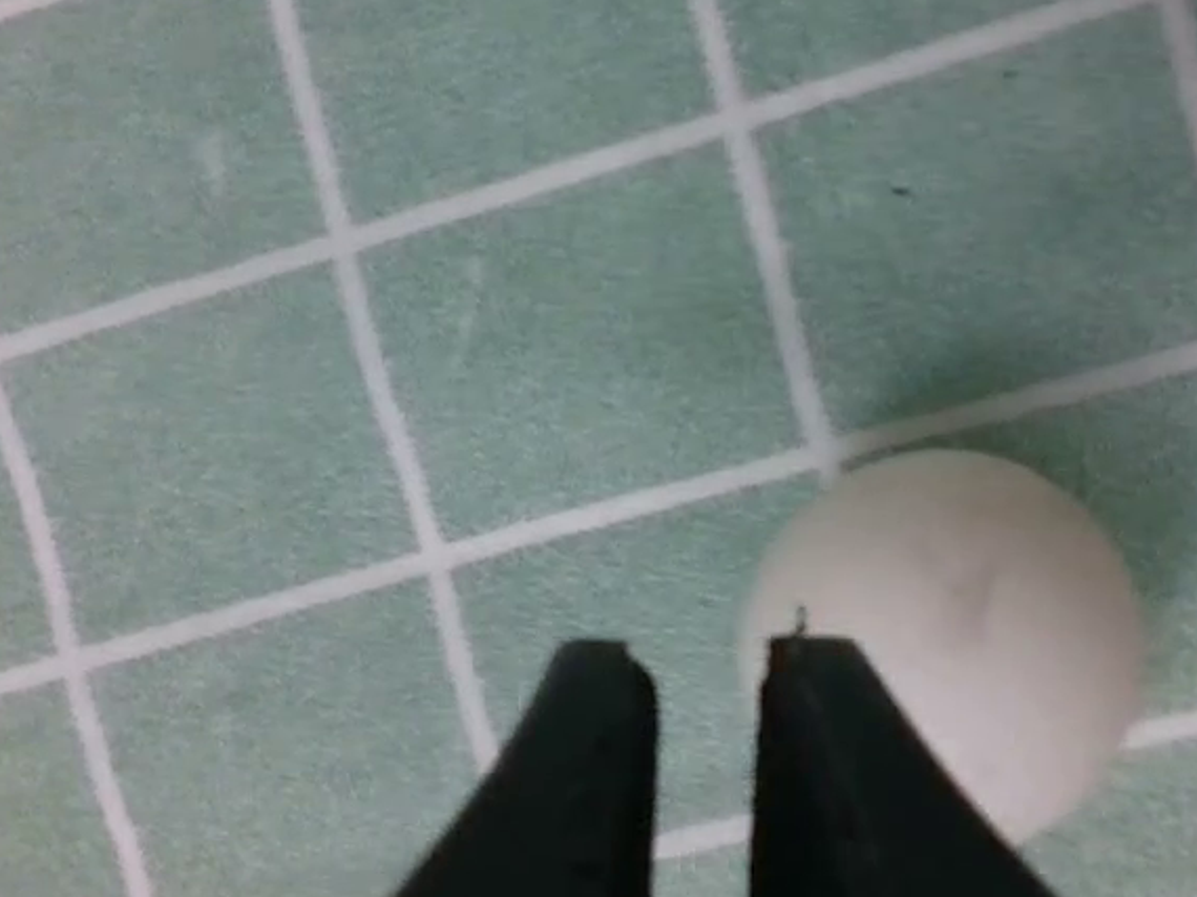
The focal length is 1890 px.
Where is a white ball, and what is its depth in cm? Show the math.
Location: (948, 566)
Edges: (789, 528), (1135, 718)
Size in pixels = √((1135 - 789)² + (718 - 528)²) = 395 px
True size ≈ 4.1 cm
Depth = focal length · true size / size in pixels = 1890 · 4.1 / 395 = 19.6 cm
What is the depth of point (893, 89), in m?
0.21
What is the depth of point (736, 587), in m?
0.22
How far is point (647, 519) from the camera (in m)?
0.22
